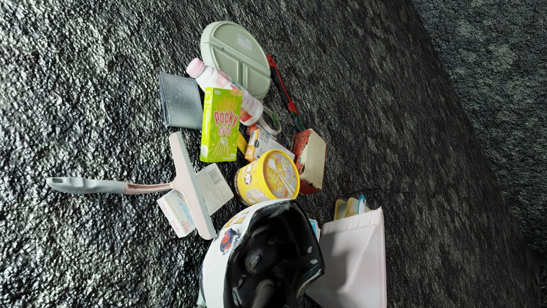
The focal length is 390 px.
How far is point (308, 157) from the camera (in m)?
1.009
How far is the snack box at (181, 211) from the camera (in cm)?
78.2
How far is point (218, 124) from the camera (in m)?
0.830
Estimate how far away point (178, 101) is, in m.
0.822
